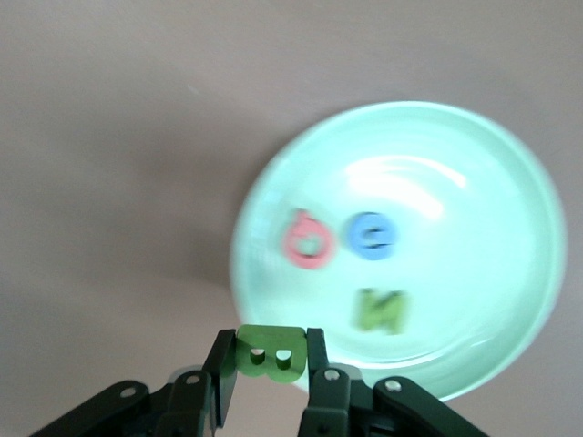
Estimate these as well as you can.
**Question:** Let me know whether the blue letter is farther from the camera than 10 cm.
**Answer:** yes

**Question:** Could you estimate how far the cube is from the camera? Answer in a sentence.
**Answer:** I can't find the cube in this picture.

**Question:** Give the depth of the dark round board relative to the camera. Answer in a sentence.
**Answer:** I can't answer that: there isn't a dark round board in the photo.

